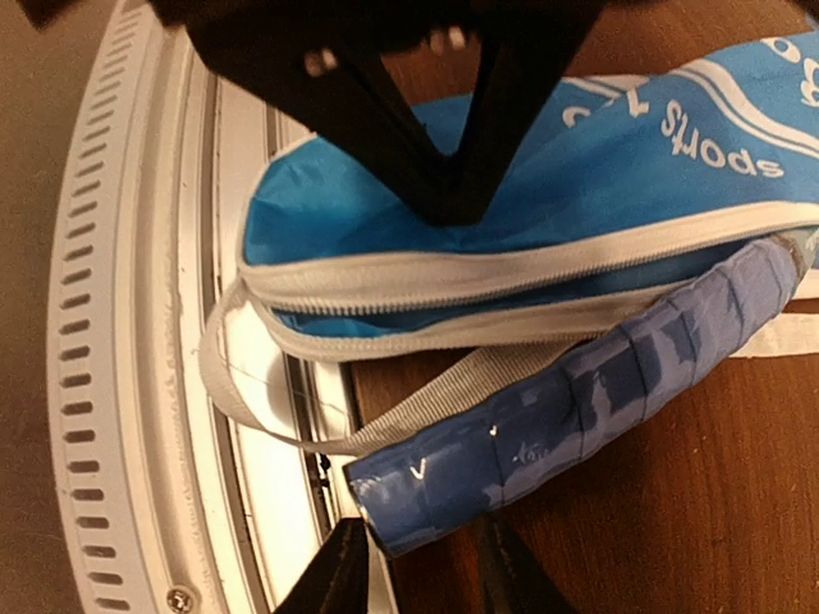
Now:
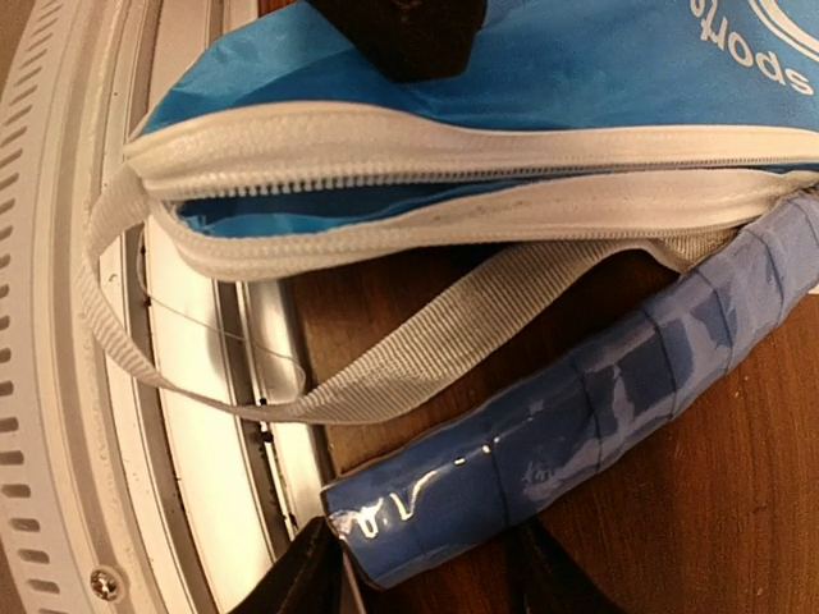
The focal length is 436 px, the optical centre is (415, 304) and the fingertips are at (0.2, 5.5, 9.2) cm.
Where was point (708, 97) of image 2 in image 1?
[681, 197]
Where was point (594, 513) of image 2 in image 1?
[577, 542]
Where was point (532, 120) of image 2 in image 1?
[534, 241]
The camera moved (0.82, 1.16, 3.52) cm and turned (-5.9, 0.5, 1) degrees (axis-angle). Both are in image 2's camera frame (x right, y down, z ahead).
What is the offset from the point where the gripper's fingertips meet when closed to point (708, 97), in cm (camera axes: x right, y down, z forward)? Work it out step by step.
In image 1: (681, 197)
Lens distortion: too large to triangulate
Depth by eye ≈ 9.2 cm
Right of the camera ≈ 8.1 cm
Down from the camera ≈ -5.7 cm
Offset = (right, down, depth) - fingertips = (8.1, -5.7, 9.2) - (0.2, 5.5, 9.2) = (7.9, -11.2, 0.0) cm
Between the fingers? no
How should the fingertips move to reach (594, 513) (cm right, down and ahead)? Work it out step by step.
In image 1: (577, 542)
Lens distortion: too large to triangulate
Depth by eye ≈ 9.7 cm
Right of the camera ≈ 4.6 cm
Down from the camera ≈ 5.4 cm
Offset = (right, down, depth) - fingertips = (4.6, 5.4, 9.7) - (0.2, 5.5, 9.2) = (4.4, -0.1, 0.5) cm
Between the fingers? maybe
